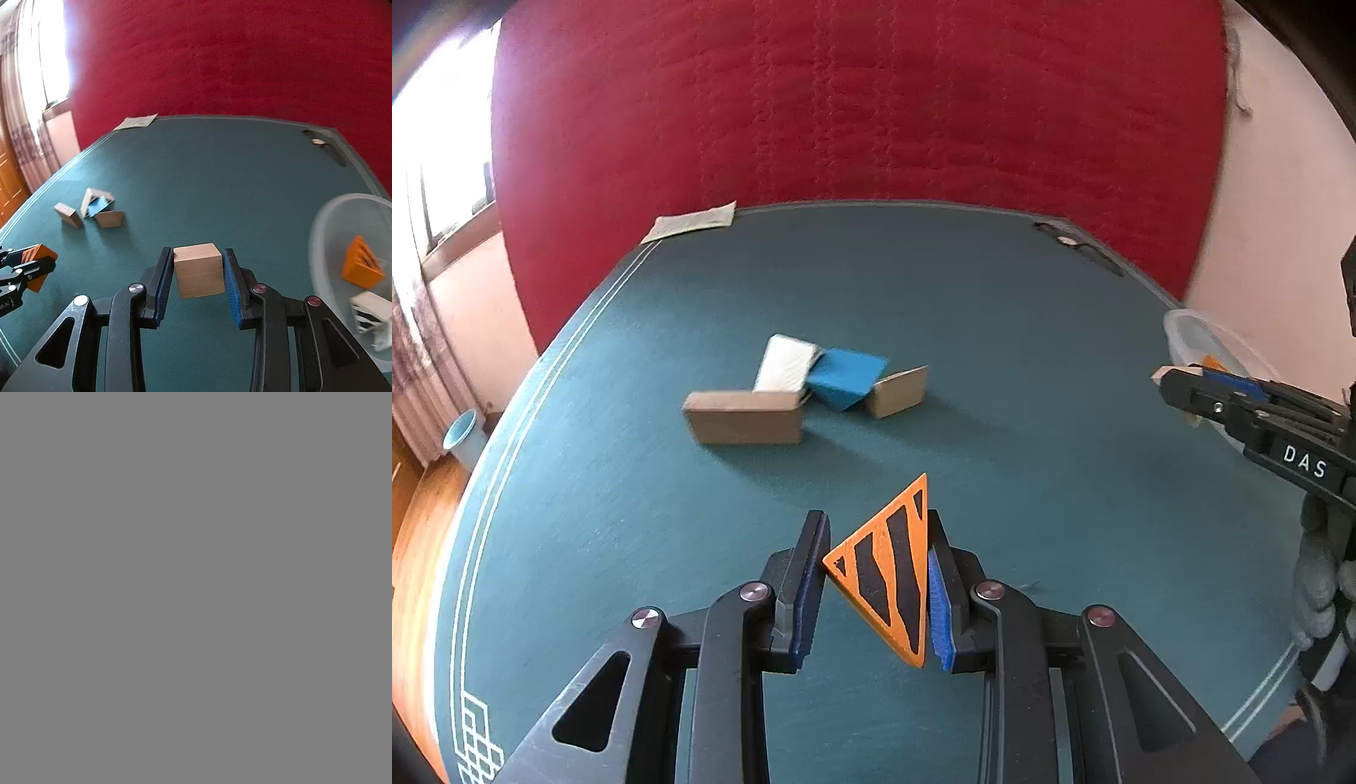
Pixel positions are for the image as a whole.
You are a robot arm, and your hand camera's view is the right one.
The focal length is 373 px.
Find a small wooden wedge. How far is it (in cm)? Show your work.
Location: (899, 392)
Opposite edges: (864, 405), (926, 381)
Size in the image = √((926 − 864)² + (405 − 381)²) = 66 px
True size ≈ 3.7 cm
Distance = focal length × true size / size in the image = 373 × 3.7 / 66 = 20.9 cm
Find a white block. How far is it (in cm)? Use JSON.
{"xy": [786, 371], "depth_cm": 20.2}
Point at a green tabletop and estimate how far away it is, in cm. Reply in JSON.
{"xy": [994, 338], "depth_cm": 26.9}
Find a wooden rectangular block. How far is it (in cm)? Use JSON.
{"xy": [745, 417], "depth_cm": 17.1}
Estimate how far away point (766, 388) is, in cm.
20.5
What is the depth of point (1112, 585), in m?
0.136
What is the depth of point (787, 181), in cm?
51.8
